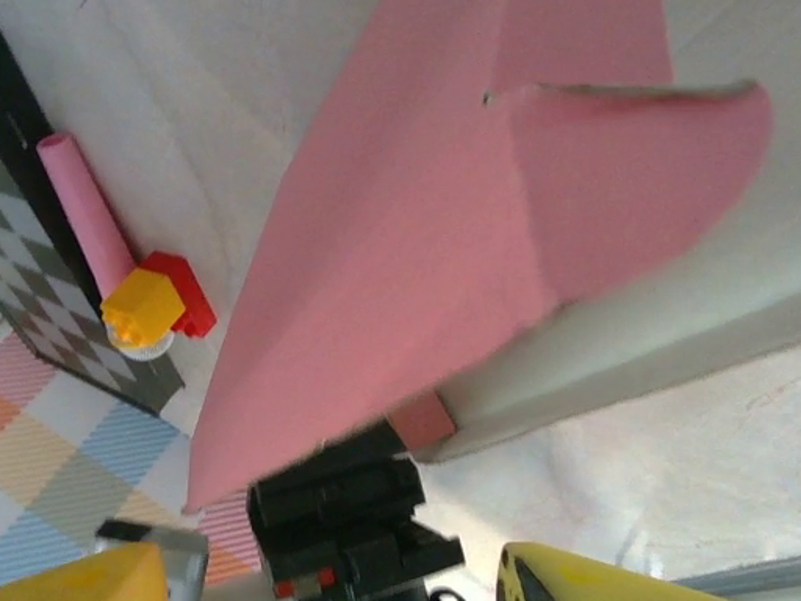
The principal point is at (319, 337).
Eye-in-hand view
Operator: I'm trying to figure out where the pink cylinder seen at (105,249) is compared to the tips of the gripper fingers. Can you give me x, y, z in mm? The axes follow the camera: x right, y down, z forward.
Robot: -149, -95, 330
